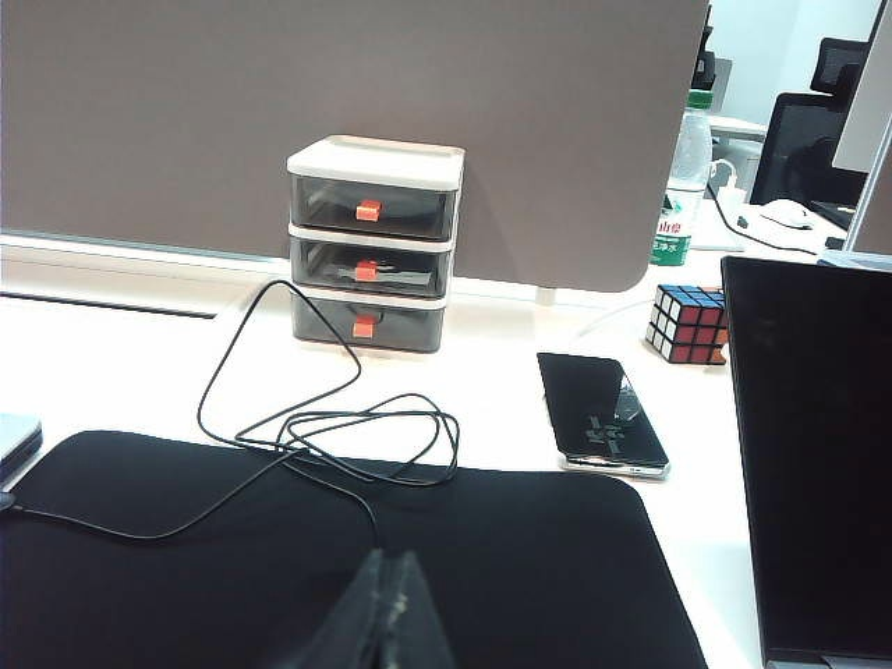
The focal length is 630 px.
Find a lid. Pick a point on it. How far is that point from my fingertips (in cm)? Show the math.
Where the fingertips would meet: at (394, 579), depth: about 9.6 cm
Lid: at (339, 156), depth: about 52.0 cm
Ahead = object depth - fingertip depth = 52.0 - 9.6 = 42.4 cm
Right of the fingertips: about -8.5 cm
Down from the fingertips: about -18.1 cm
Total distance = sqrt(ahead^2 + right^2 + down^2) = sqrt(42.4^2 + (-8.5)^2 + (-18.1)^2) = 46.9 cm
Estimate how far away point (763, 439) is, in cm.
32.3
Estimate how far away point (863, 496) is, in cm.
31.3
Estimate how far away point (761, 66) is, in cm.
284.0
